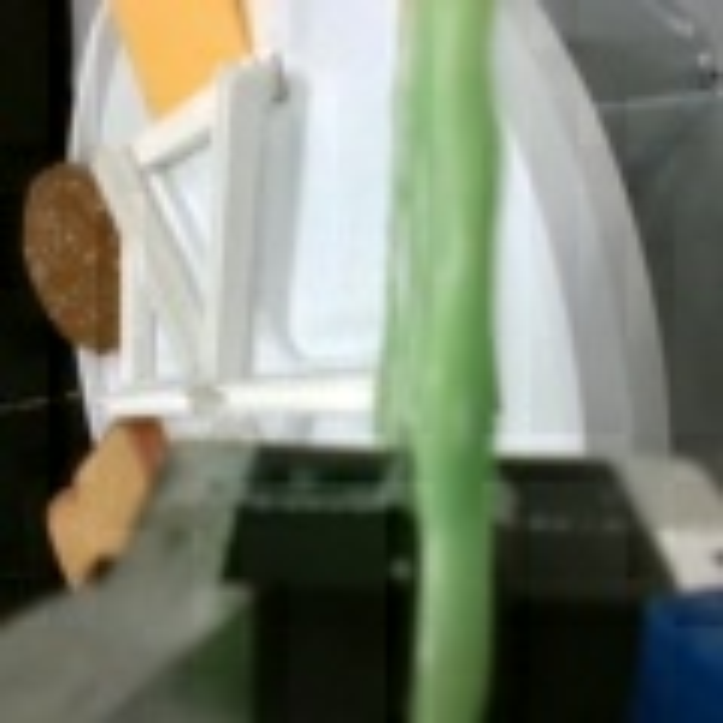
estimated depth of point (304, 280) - 23.8 cm
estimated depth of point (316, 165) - 22.8 cm
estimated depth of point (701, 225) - 24.2 cm
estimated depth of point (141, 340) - 32.9 cm
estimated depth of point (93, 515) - 35.8 cm
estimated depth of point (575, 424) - 16.4 cm
